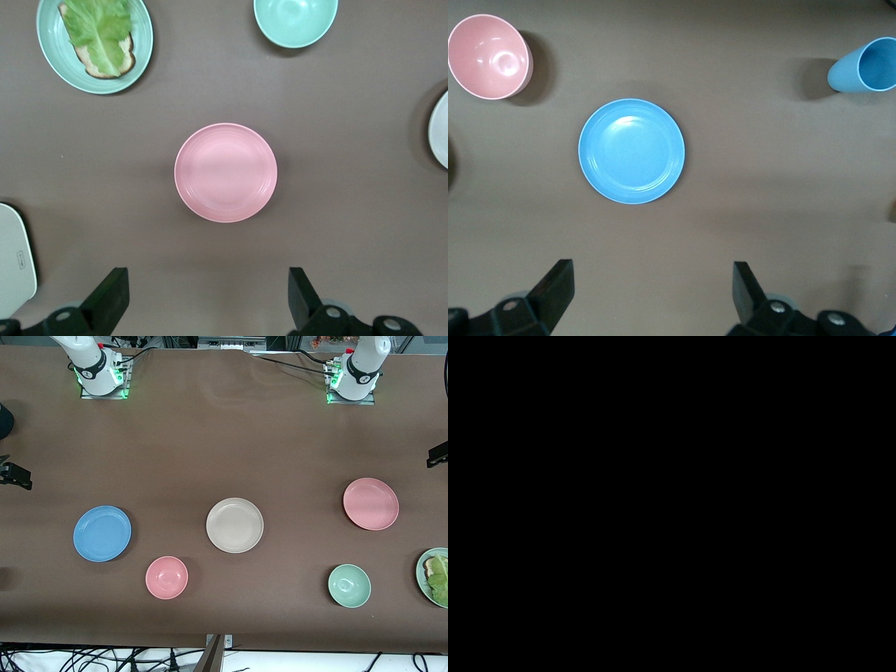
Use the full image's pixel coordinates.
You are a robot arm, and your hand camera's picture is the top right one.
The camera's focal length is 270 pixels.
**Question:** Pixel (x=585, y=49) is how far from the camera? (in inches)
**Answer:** 19.5

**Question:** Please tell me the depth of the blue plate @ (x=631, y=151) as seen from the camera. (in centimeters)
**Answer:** 52.3

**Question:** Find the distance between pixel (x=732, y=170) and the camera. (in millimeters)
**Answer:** 534

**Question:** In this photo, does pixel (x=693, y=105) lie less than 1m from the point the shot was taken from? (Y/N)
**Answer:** Y

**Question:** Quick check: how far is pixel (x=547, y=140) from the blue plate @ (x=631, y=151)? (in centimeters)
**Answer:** 16.7

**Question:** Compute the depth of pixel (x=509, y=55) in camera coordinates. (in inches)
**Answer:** 19.1

